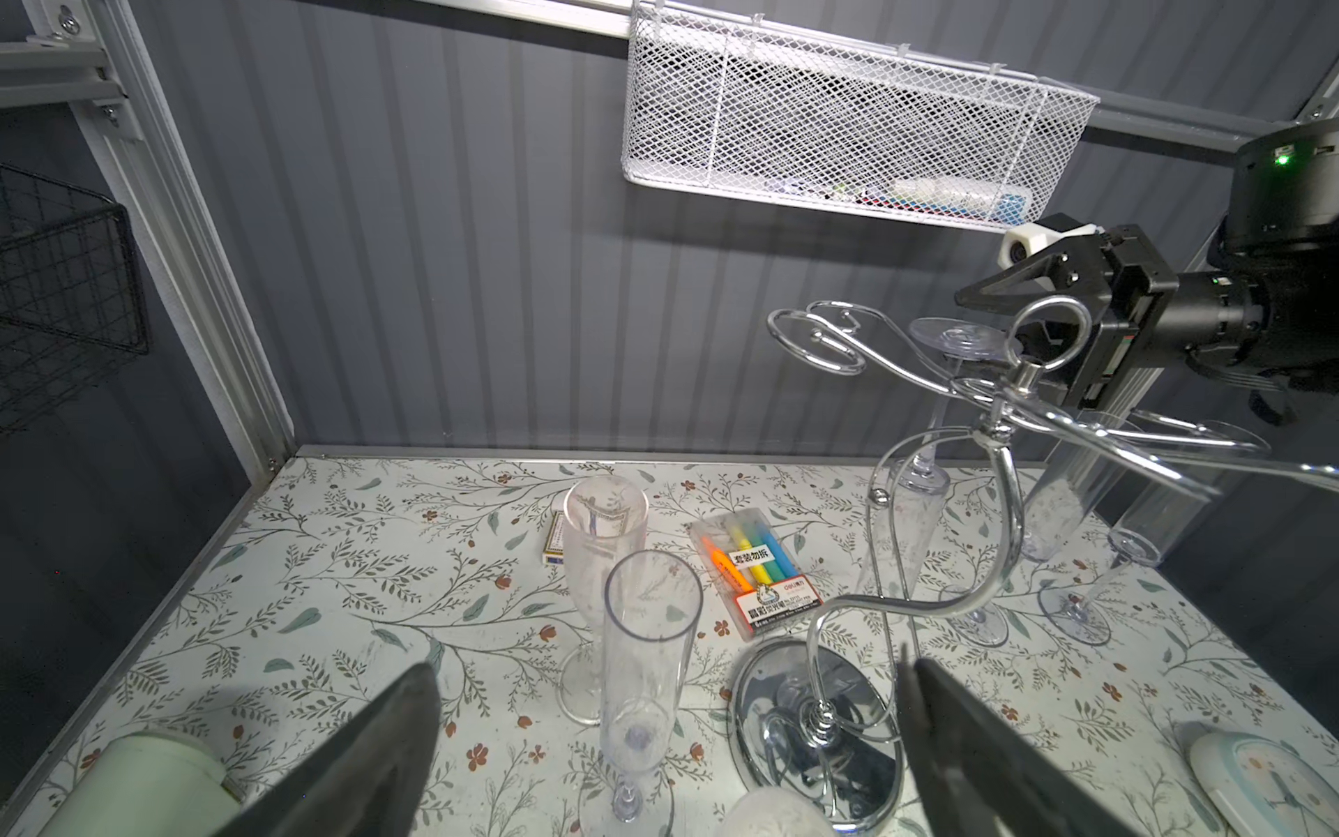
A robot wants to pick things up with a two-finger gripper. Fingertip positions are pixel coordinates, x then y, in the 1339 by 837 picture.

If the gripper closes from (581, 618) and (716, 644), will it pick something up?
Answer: Yes

